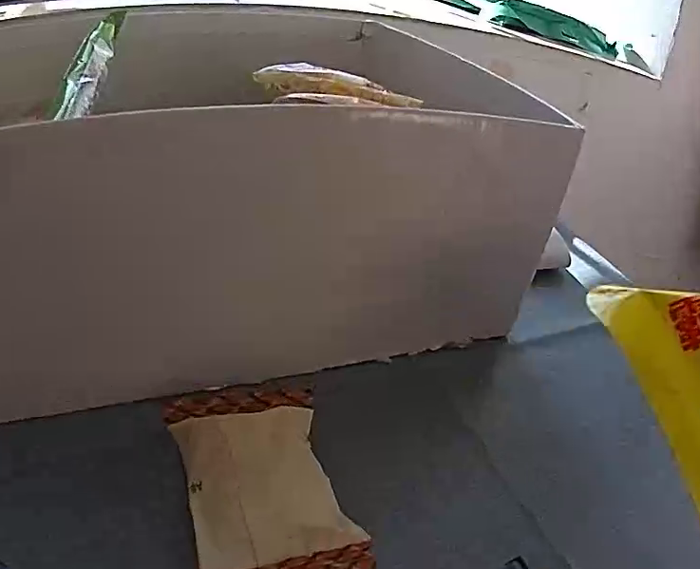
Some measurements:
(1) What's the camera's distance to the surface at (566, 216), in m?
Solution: approximately 0.701 meters
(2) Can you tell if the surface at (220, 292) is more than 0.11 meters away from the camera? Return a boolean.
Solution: true
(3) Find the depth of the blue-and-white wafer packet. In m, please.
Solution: not found
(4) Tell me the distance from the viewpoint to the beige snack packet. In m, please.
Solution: approximately 0.181 meters
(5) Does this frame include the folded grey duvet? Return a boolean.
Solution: false
